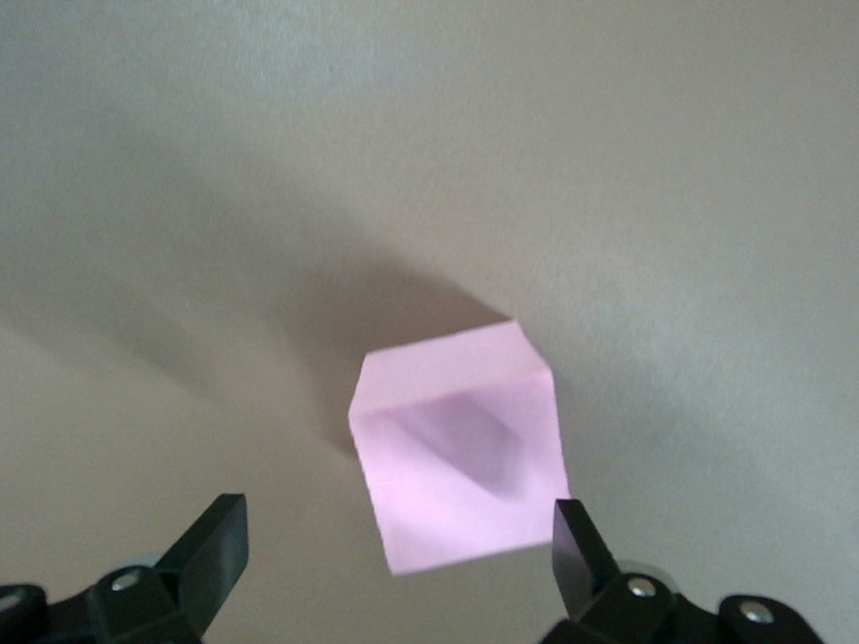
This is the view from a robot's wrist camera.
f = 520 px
> Looking at this frame, how far are the fingertips from the light pink block seen at column 458, row 451, in centimeters?
3.2 centimeters
